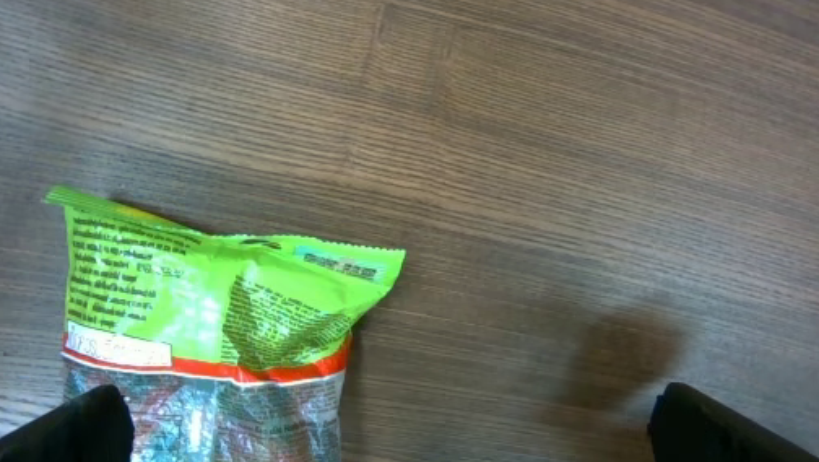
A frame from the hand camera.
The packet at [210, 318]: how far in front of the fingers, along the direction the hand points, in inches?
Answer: 4.1
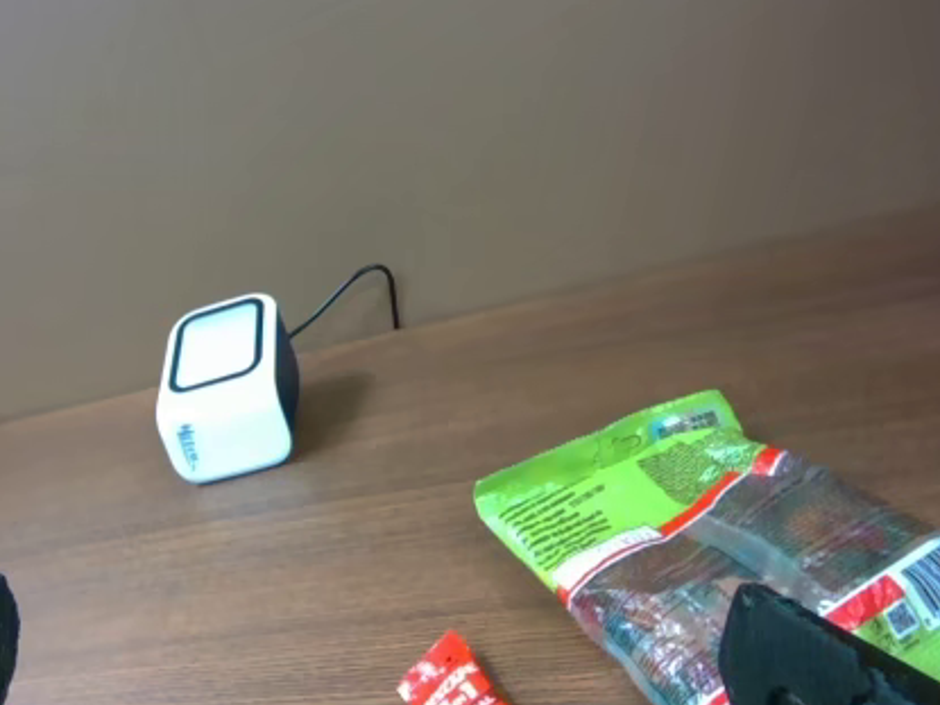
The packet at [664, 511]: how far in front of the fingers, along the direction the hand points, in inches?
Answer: 7.4
